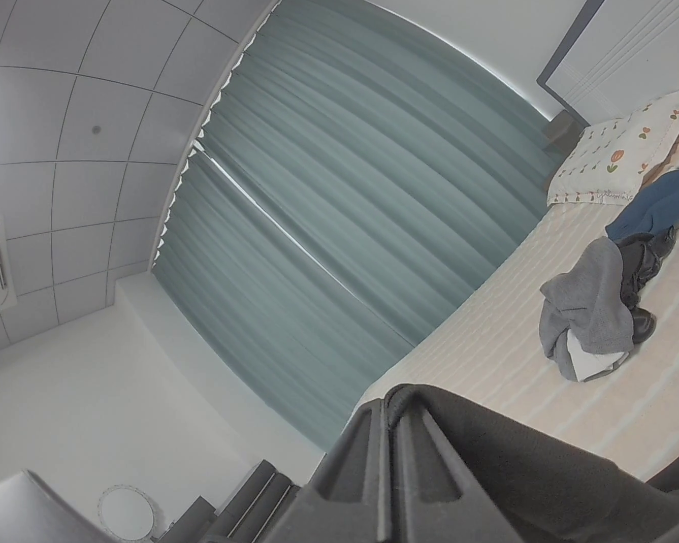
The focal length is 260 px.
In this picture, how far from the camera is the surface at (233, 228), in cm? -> 217.5
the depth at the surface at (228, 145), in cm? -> 201.8
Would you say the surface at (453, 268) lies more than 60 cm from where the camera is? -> Yes
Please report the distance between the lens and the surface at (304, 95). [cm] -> 166.2
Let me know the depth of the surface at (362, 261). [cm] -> 177.8
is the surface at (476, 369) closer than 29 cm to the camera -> No
